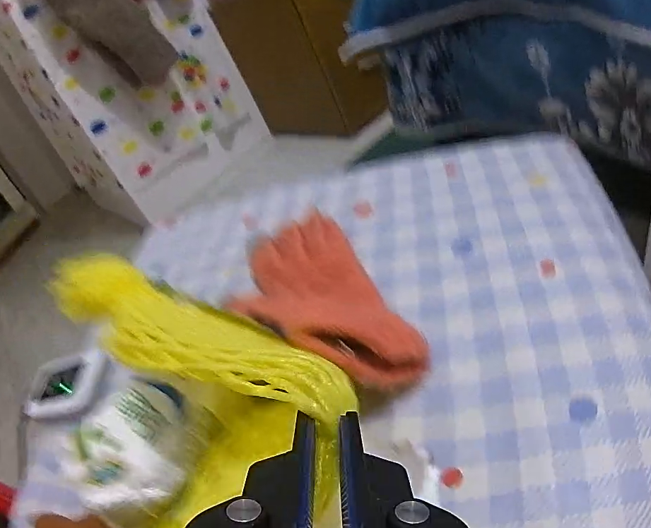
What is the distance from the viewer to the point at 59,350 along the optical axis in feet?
4.01

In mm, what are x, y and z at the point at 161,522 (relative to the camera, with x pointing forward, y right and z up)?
(173, -80, -122)

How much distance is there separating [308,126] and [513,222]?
4.494 feet

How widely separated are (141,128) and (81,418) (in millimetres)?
1281

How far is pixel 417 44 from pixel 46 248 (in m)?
2.26

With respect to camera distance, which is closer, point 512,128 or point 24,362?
point 512,128

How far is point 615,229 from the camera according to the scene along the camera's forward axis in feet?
0.87

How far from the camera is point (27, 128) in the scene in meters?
2.35

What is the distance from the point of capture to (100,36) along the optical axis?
1.02 meters

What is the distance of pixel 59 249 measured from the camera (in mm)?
1919

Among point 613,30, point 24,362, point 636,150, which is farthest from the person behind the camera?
point 24,362

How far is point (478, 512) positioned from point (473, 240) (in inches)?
7.08

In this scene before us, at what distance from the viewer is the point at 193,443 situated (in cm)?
18.9

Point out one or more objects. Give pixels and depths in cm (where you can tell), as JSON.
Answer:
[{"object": "orange glove", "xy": [329, 299]}, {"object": "yellow net bag", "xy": [208, 334]}, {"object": "carton", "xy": [124, 447], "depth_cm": 19.6}]

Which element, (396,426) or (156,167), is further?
(156,167)

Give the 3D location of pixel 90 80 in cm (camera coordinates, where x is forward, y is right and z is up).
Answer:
(117.4, -74.8, 61.8)

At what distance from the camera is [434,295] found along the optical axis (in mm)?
260

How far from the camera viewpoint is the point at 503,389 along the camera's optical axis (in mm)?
198
